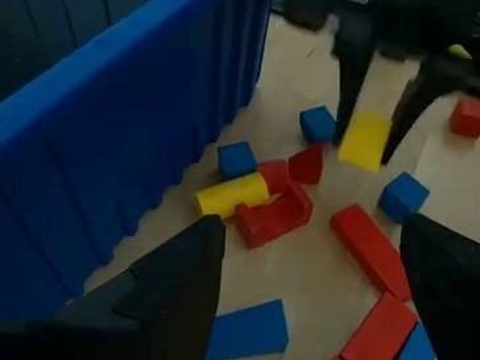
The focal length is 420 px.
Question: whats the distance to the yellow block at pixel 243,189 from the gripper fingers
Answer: 25.8cm.

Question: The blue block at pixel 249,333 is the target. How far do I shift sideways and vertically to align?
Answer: 3.0cm left, 16.3cm down.

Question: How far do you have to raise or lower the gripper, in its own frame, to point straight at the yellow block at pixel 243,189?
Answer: 9.2cm down.

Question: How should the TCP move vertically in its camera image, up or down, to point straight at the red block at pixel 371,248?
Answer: Down.

